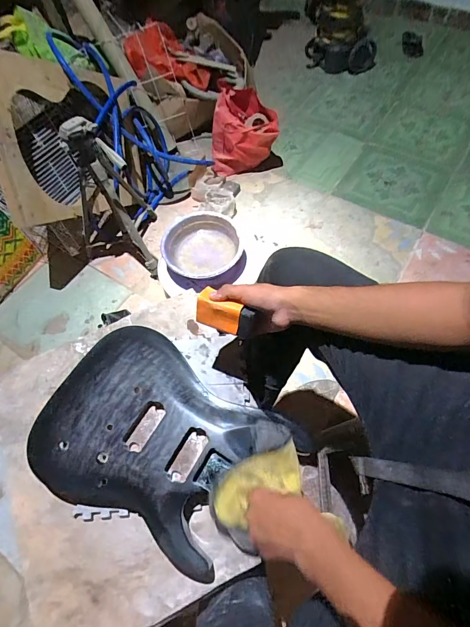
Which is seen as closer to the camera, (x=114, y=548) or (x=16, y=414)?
(x=114, y=548)

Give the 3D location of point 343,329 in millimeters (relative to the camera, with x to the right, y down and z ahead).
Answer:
(150, 22, 483)

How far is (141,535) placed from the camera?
1.840ft

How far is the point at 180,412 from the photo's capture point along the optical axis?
58.7cm

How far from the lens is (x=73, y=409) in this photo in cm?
60.4

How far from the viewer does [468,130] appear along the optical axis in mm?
1541

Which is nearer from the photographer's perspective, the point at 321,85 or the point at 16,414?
the point at 16,414

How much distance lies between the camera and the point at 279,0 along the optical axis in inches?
77.59

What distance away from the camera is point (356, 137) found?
1581 mm

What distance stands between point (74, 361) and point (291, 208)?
102.3cm

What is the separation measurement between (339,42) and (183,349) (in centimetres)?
179.1

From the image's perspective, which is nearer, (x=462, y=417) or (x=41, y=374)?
(x=462, y=417)

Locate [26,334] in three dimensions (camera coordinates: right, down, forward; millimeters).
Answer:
(-716, 73, 1194)

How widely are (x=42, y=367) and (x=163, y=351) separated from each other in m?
0.265

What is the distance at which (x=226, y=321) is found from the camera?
1.768 ft

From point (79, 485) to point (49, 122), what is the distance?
1.069 metres

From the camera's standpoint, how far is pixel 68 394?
62.5cm

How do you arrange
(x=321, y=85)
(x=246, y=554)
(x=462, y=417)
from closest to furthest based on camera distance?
(x=462, y=417), (x=246, y=554), (x=321, y=85)

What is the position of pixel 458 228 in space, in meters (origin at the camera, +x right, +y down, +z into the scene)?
(0.830, -0.315, 1.295)

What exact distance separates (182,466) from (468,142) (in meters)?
1.757

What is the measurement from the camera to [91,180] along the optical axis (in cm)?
102.8

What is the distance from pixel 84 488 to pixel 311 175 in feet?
4.578

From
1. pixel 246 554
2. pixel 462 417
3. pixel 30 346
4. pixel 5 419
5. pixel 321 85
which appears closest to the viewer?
pixel 462 417
